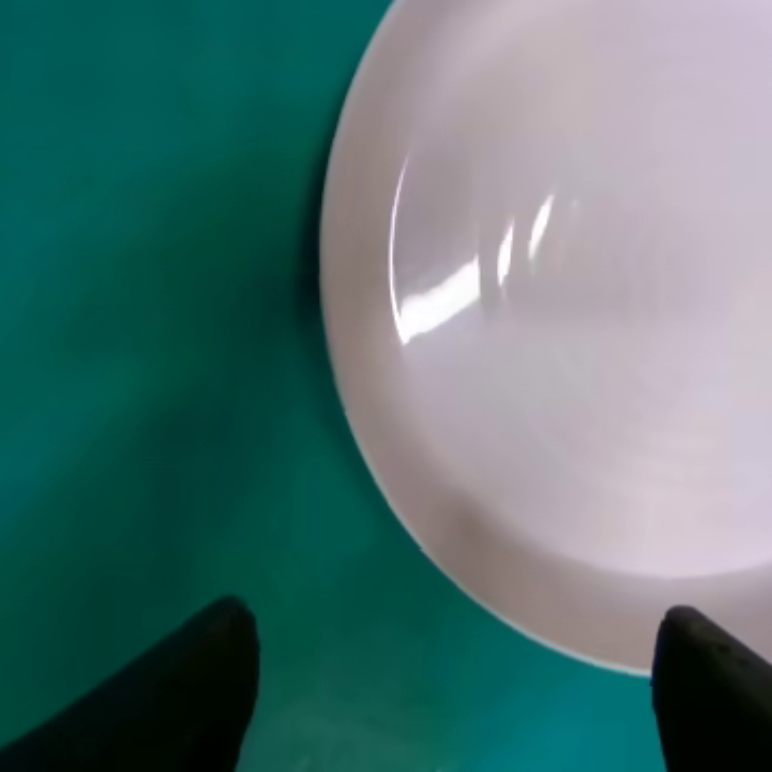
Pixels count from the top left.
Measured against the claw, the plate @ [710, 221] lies right.
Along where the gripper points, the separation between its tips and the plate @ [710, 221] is 97 mm.
